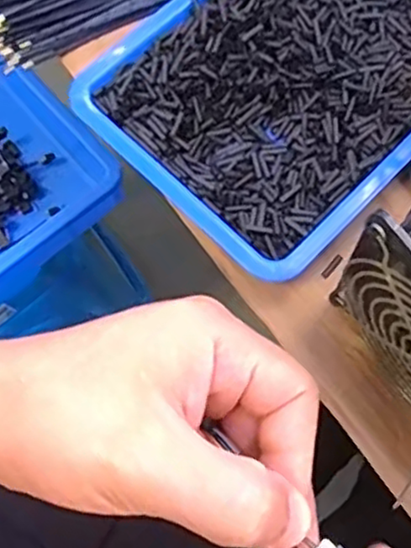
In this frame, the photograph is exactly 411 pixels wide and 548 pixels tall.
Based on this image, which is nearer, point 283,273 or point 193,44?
point 283,273

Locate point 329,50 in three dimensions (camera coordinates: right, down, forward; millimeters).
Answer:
(73, -132, 383)

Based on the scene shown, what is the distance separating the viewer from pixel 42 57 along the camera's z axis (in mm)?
424

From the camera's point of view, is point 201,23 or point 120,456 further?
point 201,23

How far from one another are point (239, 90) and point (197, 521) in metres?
0.267

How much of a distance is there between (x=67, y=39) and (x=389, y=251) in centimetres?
26.7

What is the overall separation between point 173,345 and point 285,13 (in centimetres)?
26.2

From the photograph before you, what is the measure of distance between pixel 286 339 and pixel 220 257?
0.059 meters

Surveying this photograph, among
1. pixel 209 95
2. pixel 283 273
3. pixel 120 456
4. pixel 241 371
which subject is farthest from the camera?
pixel 209 95

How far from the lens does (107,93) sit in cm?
39.0

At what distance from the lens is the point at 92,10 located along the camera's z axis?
431 mm

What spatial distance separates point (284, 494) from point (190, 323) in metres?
0.062

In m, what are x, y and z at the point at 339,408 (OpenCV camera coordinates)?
(0.071, 0.071, 0.350)

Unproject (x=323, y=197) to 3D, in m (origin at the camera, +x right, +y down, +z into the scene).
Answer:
(0.066, -0.042, 0.362)

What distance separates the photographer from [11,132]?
71.0 cm

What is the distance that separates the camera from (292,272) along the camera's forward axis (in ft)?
1.129

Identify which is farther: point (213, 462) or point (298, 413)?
point (298, 413)

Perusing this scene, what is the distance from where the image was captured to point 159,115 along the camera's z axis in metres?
0.387

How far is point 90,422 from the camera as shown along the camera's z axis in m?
0.196

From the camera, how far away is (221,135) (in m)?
0.390

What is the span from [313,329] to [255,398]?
0.448ft

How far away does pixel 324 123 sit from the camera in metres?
0.377

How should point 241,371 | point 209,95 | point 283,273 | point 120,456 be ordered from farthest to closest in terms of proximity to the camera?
point 209,95 > point 283,273 > point 241,371 > point 120,456
